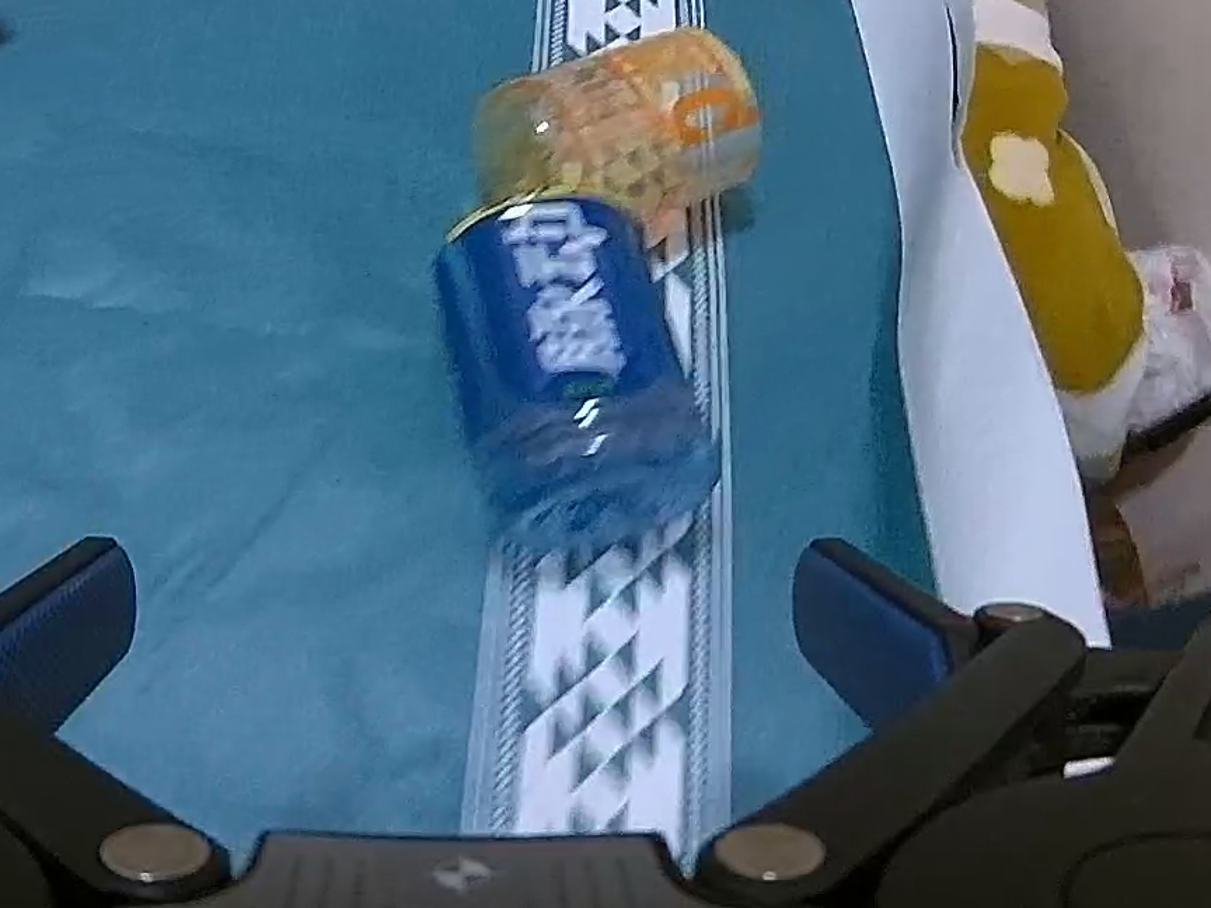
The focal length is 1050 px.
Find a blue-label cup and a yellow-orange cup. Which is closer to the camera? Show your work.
Blue-label cup: pixel (564, 345), depth: about 26.0 cm
Yellow-orange cup: pixel (620, 128), depth: about 30.8 cm
Compare the depths: 26.0 < 30.8
Answer: blue-label cup
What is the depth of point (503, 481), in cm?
26.5
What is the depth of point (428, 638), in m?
0.276
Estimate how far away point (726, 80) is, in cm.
32.1
